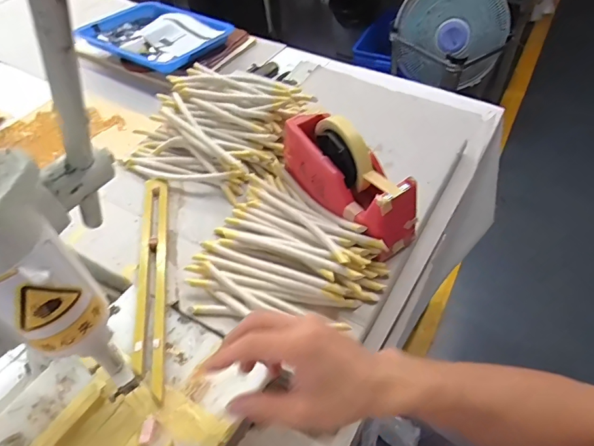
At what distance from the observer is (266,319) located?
0.336 m

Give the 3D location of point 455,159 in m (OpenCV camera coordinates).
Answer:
(0.237, -0.095, 0.616)

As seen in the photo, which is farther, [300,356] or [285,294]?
[285,294]

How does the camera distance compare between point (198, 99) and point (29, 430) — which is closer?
point (29, 430)

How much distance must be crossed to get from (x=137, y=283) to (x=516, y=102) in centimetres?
217.7

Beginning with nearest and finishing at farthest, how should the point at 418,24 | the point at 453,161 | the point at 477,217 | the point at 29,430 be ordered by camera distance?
1. the point at 29,430
2. the point at 453,161
3. the point at 477,217
4. the point at 418,24

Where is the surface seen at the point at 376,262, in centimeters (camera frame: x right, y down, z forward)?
(9.5, 4.7, 49.7)

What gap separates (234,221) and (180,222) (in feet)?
0.248

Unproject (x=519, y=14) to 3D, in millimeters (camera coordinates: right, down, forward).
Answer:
(875, -822, 1605)

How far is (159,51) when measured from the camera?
880 mm

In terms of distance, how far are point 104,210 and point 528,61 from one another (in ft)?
7.197

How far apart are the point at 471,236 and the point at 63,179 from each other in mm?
789

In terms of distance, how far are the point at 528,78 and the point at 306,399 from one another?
7.474 feet

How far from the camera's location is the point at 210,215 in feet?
1.892

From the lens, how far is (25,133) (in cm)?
78.9

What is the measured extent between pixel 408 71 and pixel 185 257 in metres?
1.374

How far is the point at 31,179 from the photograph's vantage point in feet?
0.820

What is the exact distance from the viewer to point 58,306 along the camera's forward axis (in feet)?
0.922

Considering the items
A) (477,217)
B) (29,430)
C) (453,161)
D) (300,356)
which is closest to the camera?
(300,356)

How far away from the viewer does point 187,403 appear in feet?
1.378

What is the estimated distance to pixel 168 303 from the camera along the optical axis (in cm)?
49.2

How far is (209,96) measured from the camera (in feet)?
2.112
